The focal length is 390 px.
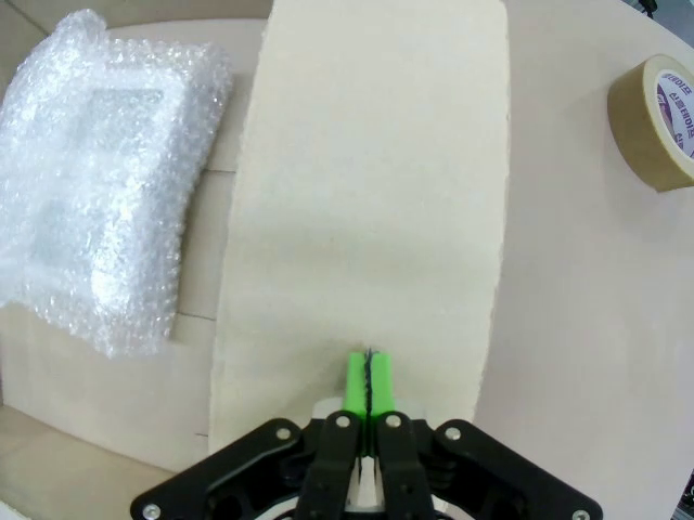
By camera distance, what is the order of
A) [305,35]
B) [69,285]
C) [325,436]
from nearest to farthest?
[325,436] → [305,35] → [69,285]

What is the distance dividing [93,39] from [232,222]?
0.850 ft

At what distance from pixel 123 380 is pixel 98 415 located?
0.141ft

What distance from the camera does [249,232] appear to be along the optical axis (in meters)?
0.138

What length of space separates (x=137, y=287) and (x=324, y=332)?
17.2 cm

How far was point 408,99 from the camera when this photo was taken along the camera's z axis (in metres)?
0.139

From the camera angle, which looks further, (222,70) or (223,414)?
(222,70)

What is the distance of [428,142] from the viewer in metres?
0.140

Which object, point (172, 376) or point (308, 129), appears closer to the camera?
point (308, 129)

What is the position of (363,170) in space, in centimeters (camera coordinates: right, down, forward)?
(0.6, -3.7, 13.9)

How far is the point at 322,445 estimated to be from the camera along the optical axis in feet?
0.305

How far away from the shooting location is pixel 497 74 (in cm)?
14.1

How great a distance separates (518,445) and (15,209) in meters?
0.435

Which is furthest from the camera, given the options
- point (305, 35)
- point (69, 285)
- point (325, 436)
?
point (69, 285)

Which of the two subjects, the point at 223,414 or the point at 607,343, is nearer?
the point at 223,414

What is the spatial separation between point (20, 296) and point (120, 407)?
0.420ft

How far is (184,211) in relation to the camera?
0.244 m

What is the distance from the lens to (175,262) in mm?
243

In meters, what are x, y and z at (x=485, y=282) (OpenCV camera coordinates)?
(0.052, 0.005, 0.141)

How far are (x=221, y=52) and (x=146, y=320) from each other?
0.654 feet

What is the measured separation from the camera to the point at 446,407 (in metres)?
0.143

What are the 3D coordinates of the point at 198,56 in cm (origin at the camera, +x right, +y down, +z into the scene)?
(-11.0, -15.8, 24.1)

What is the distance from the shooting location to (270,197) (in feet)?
0.454
